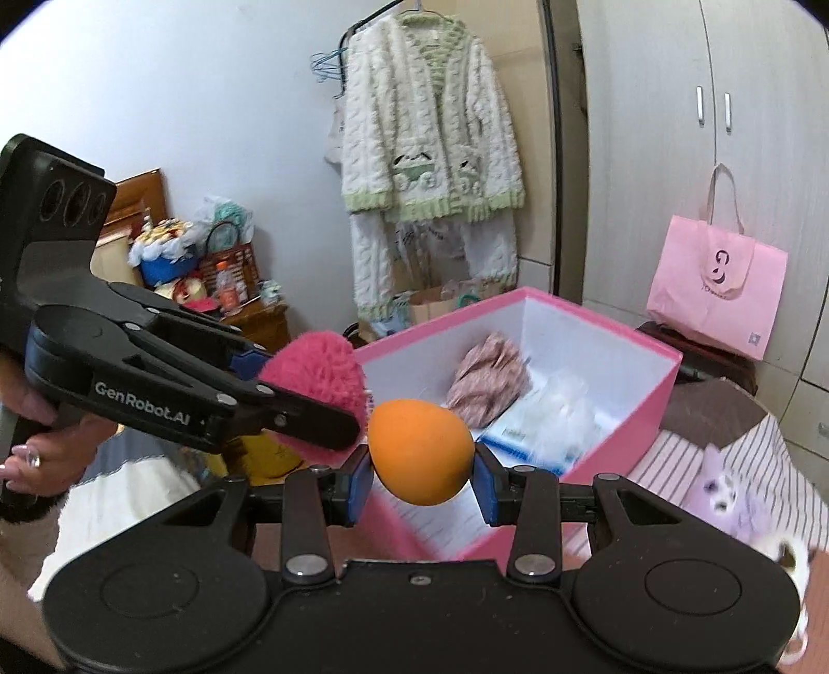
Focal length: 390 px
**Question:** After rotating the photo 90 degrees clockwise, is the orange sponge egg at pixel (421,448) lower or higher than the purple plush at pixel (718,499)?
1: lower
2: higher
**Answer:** 2

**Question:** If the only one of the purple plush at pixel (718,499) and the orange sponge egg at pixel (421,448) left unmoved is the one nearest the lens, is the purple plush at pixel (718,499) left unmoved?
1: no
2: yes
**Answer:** 1

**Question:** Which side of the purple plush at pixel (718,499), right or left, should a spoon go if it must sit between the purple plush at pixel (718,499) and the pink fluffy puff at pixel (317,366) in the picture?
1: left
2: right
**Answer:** 1

